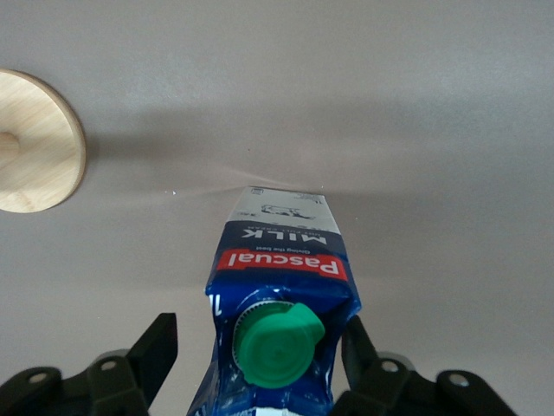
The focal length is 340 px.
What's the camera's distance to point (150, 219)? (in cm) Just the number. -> 32.0
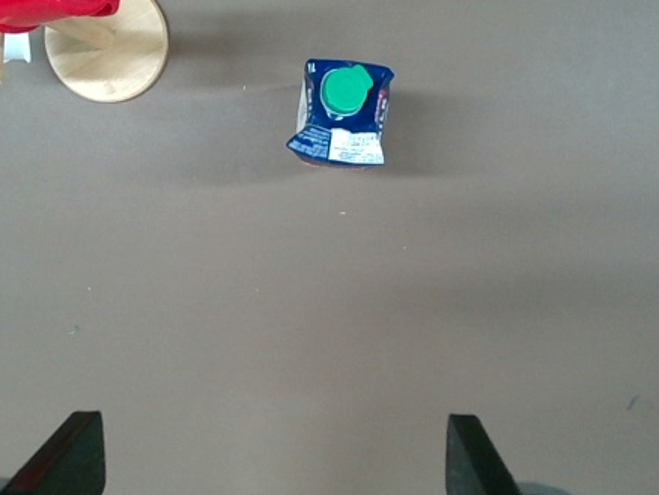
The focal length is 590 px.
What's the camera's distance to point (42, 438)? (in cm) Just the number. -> 66.2
